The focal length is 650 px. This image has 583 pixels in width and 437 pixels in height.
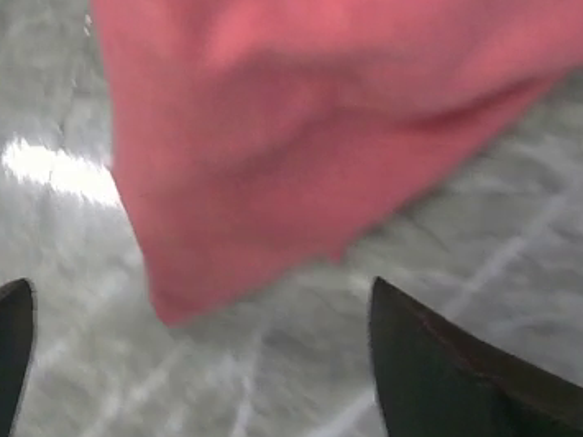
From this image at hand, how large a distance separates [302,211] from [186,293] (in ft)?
0.139

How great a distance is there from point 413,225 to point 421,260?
0.034 ft

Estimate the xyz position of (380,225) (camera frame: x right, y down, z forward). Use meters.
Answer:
(0.025, 0.002, 0.186)

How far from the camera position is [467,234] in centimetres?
18.4

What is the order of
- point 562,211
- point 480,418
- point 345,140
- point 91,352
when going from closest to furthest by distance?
point 480,418 → point 345,140 → point 562,211 → point 91,352

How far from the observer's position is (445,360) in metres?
0.102

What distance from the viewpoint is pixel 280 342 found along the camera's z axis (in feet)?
0.642

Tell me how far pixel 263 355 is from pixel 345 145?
0.075 meters

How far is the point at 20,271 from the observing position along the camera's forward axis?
19.8 centimetres

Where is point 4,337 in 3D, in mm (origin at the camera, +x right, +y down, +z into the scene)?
(-58, 24, 126)

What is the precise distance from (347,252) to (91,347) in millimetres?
87

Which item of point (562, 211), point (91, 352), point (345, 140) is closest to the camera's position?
point (345, 140)

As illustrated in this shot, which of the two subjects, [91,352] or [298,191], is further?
[91,352]

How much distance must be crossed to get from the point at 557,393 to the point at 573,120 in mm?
107

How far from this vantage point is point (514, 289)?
0.612 ft

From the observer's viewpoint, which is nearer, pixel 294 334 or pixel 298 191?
pixel 298 191

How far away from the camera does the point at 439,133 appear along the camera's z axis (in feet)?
0.528

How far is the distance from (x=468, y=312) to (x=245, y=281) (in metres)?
0.064

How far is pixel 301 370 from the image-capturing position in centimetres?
19.7

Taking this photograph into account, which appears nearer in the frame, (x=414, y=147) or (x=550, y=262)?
(x=414, y=147)

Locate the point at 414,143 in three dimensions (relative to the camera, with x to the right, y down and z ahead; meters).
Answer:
(0.030, -0.018, 0.161)

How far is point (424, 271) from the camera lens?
18.8 centimetres

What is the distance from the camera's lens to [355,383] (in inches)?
7.73
